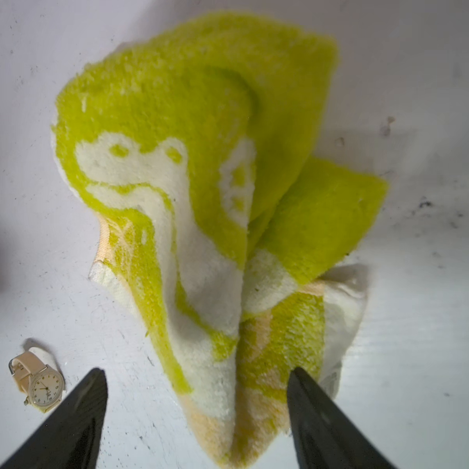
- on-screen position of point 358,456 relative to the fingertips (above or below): Below
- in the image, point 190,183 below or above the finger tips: Above
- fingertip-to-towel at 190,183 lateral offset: Left 0.3 cm
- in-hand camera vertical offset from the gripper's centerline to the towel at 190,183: Up 6.3 cm
